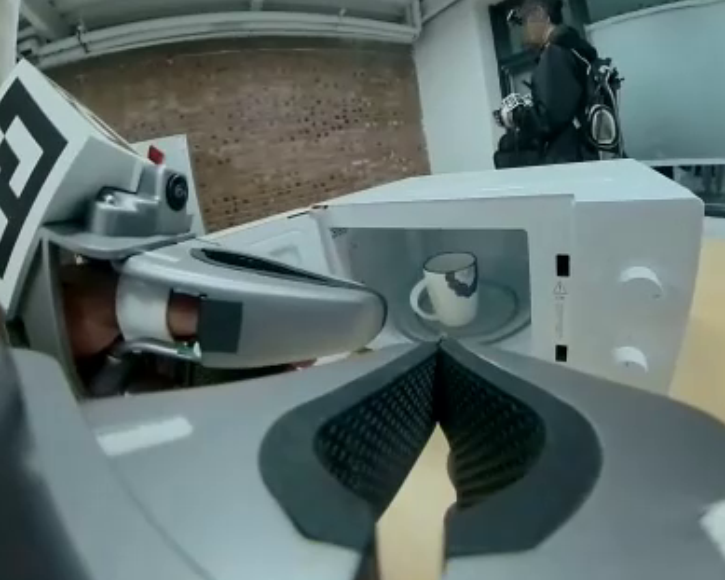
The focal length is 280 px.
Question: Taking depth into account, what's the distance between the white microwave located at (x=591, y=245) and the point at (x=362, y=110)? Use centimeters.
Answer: 330.7 centimeters

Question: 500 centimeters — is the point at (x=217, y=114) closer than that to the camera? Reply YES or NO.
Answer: YES

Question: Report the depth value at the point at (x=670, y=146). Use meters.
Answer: 1.048 meters

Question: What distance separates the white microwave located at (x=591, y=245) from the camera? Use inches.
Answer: 6.3 inches

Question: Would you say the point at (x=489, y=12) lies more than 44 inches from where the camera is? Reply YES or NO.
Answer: YES

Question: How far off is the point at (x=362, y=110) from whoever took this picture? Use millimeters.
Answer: 2808 millimeters

